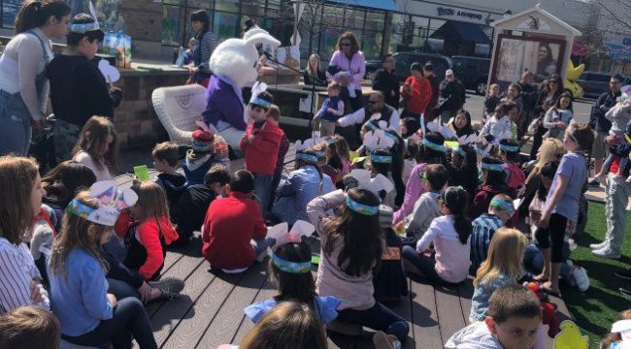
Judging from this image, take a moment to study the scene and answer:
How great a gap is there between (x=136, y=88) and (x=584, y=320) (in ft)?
21.7

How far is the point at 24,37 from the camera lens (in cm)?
510

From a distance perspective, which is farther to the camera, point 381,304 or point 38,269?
point 381,304

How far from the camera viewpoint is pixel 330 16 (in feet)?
94.9

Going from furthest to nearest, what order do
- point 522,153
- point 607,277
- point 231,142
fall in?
point 522,153, point 231,142, point 607,277

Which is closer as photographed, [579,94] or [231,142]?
[231,142]

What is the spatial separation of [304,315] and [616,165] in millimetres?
5917

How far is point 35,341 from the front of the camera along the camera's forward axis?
2.17 m

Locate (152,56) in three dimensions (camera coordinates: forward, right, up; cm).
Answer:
(2675, -670, 486)

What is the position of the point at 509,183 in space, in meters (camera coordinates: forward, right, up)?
(7.08, 2.11, -0.10)

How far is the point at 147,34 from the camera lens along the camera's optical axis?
90.1ft

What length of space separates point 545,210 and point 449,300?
1104 millimetres

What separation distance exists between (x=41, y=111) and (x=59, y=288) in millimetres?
2589

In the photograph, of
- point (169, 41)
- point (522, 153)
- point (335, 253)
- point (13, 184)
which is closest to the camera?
point (13, 184)

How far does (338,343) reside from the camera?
13.5 feet

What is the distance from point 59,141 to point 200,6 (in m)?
21.7

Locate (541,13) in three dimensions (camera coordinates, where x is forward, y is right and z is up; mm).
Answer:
(13516, 4696, 3363)

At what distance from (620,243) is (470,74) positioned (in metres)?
22.7

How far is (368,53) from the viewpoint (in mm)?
32625

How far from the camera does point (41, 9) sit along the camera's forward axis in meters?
5.18

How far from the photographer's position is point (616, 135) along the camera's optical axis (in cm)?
887

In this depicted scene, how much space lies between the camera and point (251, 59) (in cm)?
820

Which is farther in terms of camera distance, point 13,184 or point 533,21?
point 533,21
